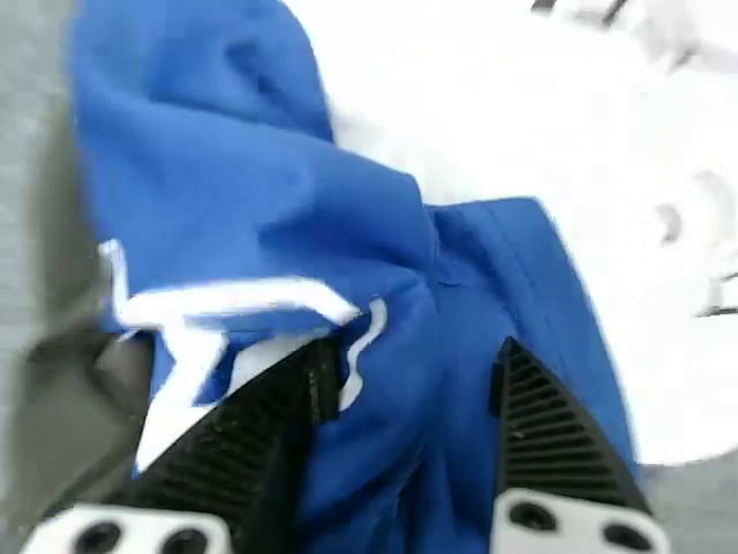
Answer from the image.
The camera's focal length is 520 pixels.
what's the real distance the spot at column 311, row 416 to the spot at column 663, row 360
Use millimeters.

127

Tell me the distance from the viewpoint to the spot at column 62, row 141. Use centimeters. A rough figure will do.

16

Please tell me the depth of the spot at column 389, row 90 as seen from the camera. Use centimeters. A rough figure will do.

16

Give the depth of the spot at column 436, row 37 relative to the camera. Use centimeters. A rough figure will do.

16

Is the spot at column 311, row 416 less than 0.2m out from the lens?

yes

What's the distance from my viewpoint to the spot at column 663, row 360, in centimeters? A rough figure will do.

18

